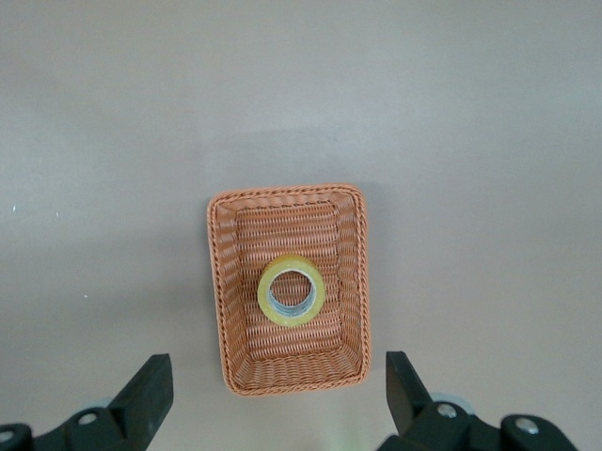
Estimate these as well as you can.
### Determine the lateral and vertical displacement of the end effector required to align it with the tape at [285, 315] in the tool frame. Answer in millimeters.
left 14 millimetres, down 134 millimetres

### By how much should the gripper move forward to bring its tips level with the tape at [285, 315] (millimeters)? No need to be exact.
about 418 millimetres

